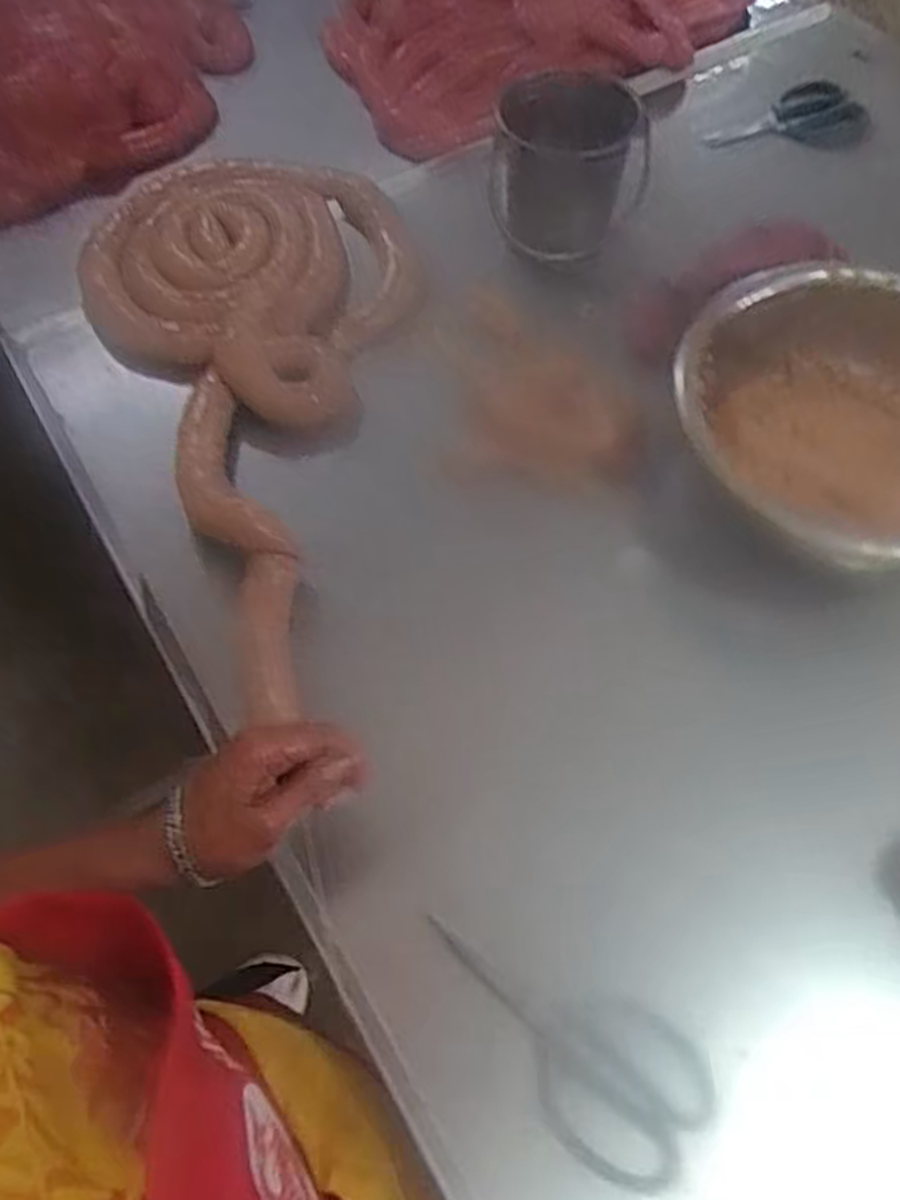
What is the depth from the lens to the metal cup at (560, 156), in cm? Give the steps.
Opposite edges: (570, 71), (570, 262)
Physical span across the line of sight ≈ 19.5 cm
Apparent span = 262 - 71 = 191 px
Focal length ≈ 870 px
Distance = focal length · physical span / apparent span = 870 · 19.5 / 191 = 88.8 cm
